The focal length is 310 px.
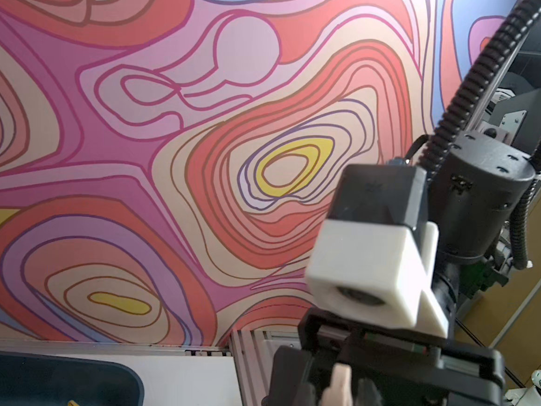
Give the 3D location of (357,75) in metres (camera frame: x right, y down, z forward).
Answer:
(0.147, -0.195, 0.511)

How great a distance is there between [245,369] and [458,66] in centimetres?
67.4

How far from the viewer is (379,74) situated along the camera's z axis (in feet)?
1.707

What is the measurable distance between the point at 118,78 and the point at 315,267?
16.82 inches

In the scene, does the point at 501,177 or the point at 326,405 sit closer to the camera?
the point at 326,405

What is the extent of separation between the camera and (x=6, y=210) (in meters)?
0.481

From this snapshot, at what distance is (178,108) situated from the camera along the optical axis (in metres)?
0.471

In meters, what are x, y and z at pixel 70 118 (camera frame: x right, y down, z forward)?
(-0.240, -0.095, 0.452)

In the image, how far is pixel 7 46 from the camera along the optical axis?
41.4 cm

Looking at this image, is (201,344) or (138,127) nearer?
(138,127)

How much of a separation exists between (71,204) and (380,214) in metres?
0.498

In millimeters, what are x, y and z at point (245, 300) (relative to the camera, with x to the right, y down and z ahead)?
(-45, 187, 643)

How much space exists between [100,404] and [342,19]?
0.605 metres

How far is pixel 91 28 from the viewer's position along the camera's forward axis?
41.9 cm

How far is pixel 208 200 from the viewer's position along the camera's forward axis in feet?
1.758

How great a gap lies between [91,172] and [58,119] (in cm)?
6.8

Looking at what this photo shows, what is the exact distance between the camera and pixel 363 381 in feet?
0.278

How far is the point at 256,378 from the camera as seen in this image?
0.580 m

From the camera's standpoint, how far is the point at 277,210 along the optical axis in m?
0.576

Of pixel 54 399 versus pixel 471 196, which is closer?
pixel 471 196

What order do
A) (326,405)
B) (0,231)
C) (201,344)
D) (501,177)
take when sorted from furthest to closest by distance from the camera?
(201,344) > (0,231) > (501,177) > (326,405)

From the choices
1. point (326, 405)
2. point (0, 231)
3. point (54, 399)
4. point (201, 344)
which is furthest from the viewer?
point (201, 344)

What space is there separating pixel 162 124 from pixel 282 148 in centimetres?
17.6
